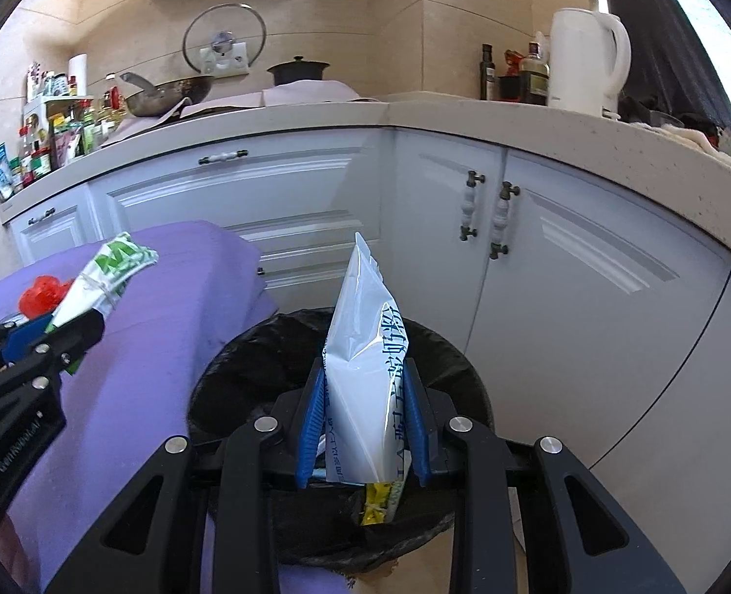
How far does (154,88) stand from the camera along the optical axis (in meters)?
0.512

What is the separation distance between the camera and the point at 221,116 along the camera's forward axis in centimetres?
52.0

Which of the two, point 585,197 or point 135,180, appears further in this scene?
point 135,180

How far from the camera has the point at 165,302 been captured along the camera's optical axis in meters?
0.227

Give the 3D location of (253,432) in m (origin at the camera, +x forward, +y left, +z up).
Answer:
(0.072, 0.030, -0.037)

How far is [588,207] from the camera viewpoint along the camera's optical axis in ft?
0.844

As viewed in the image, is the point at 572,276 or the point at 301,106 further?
the point at 301,106

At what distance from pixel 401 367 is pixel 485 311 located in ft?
1.399

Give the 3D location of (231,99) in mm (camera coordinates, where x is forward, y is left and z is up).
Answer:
(576, 333, 488)

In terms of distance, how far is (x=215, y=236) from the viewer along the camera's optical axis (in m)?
0.373

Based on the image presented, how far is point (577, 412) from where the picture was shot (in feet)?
1.001

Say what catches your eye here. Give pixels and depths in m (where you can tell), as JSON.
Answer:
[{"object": "bin", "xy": [247, 363], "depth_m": 0.309}, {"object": "wrapper roll", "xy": [110, 276]}]

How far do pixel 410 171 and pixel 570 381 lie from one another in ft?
1.800

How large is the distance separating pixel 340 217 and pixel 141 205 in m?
0.528

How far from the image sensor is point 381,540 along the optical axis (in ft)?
0.516

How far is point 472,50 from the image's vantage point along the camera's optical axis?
62.9cm

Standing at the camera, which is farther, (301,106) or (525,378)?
(301,106)

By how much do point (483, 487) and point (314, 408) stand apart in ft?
0.183
